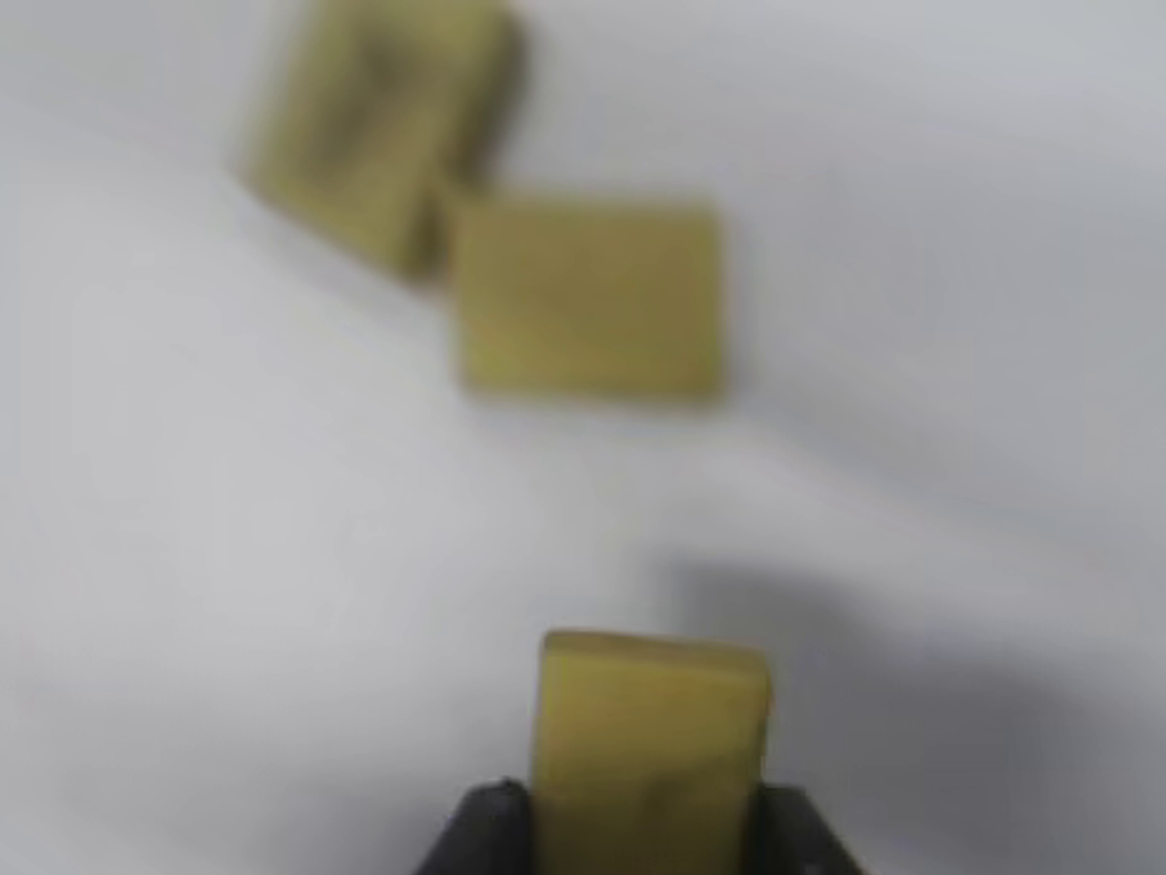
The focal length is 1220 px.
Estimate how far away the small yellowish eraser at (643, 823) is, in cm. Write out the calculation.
True size ≈ 1.9 cm
Opposite edges: (535, 813), (743, 833)
Size in pixels = √((743 - 535)² + (833 - 813)²) = 209 px
Depth = focal length · true size / size in pixels = 1220 · 1.9 / 209 = 11.1 cm
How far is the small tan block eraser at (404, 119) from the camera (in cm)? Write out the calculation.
True size ≈ 2.7 cm
Opposite edges: (290, 74), (477, 149)
Size in pixels = √((477 - 290)² + (149 - 74)²) = 201 px
Depth = focal length · true size / size in pixels = 1220 · 2.7 / 201 = 16.4 cm
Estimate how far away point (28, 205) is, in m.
0.17
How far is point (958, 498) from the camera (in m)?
0.17
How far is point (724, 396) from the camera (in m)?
0.17
